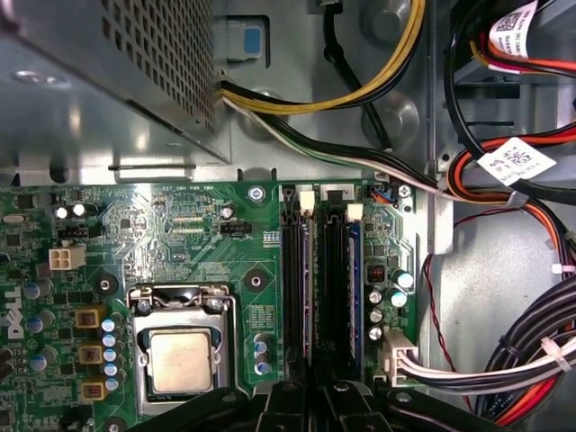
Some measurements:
Determine whether the motherboard at (181, 234) is positioned at a distance of less than 10 centimeters from the camera. True or false?
Answer:
false
What's the z-distance of the spot at (124, 410) from the camera? Report lengths in centimetres. Leave out the unit.
Answer:
18.3
What's the z-distance of the white latches at (354, 211) from the camera? Report lengths in centimetres. Leave out the unit.
Answer:
15.6
What's the depth to the spot at (501, 55)? Report lengths in centimetres. Leave out the unit.
Answer:
12.2
distance from camera to the spot at (271, 105)? Report lengths in centimetres. Leave out the unit.
Answer:
15.0
please estimate depth for the spot at (472, 255)
Report lengths in centimetres. Leave out the unit.
Answer:
19.7
